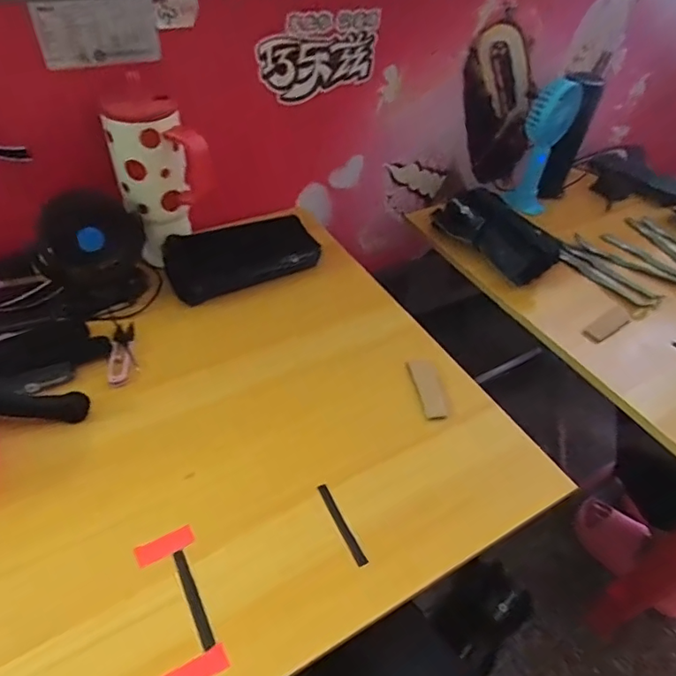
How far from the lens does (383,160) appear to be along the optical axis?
0.910 metres

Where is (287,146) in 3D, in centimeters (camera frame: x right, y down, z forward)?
(-8.8, -33.5, 90.1)

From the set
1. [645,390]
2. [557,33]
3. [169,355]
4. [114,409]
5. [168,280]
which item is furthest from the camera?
[645,390]

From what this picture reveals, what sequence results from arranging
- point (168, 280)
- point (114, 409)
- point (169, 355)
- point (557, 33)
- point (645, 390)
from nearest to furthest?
1. point (114, 409)
2. point (169, 355)
3. point (168, 280)
4. point (557, 33)
5. point (645, 390)

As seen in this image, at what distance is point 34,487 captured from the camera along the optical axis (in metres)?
0.488

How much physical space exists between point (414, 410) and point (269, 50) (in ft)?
1.634

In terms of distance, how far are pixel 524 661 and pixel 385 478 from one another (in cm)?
60.7

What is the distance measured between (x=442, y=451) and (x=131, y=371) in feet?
1.198

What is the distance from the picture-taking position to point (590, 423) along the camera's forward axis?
115.8cm

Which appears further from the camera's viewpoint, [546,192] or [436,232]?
[546,192]

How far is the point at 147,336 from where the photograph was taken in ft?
2.049

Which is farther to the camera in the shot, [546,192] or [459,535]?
[546,192]

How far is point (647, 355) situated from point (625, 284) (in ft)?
0.432

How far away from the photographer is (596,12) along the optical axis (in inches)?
34.54

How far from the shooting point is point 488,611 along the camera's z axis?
2.870ft

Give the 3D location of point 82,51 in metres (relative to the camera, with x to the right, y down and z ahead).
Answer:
(-0.284, -0.319, 0.578)

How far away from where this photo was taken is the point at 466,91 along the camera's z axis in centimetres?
85.5

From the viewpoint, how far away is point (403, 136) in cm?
88.5

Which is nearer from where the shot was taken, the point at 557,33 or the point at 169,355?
the point at 169,355

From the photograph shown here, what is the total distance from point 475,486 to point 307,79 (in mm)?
577

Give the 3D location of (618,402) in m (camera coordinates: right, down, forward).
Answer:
(0.368, 0.085, 0.668)

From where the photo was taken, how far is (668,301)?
0.832 meters

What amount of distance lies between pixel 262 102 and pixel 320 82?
0.577ft
